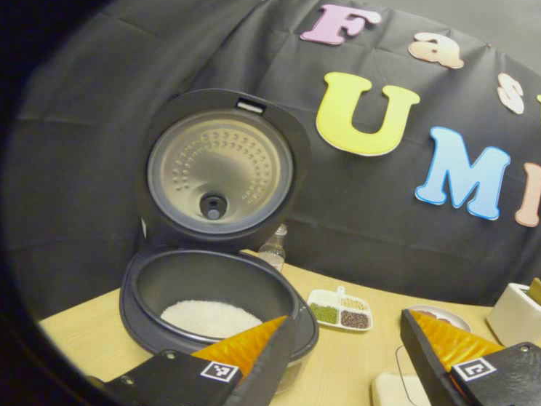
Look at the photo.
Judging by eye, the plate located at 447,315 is 0.47m from the camera.
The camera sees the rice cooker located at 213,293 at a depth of 0.39m.
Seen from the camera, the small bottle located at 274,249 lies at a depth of 0.55m.
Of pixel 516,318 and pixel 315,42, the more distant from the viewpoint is pixel 315,42.
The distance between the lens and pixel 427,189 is 0.65m.
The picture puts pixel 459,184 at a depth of 0.60m.
